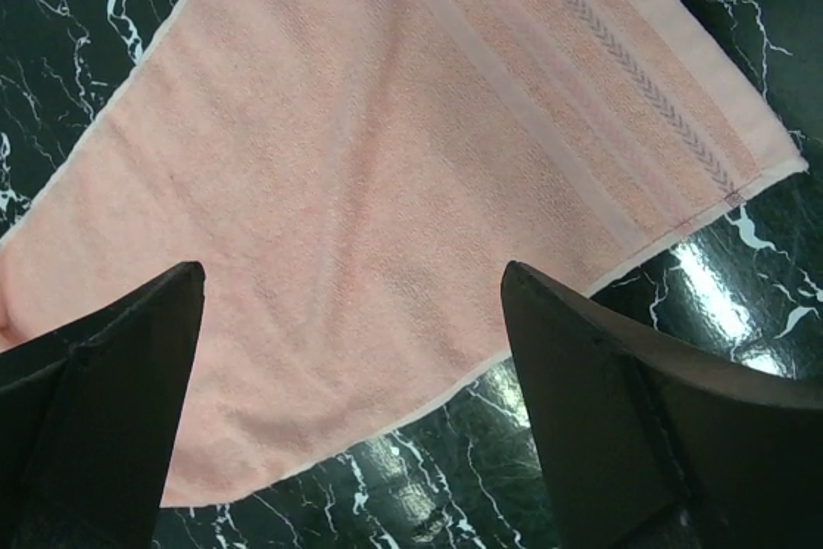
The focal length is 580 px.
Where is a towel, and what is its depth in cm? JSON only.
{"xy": [421, 78], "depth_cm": 35.1}
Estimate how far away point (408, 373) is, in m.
0.395
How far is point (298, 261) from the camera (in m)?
0.411
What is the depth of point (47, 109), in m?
0.490
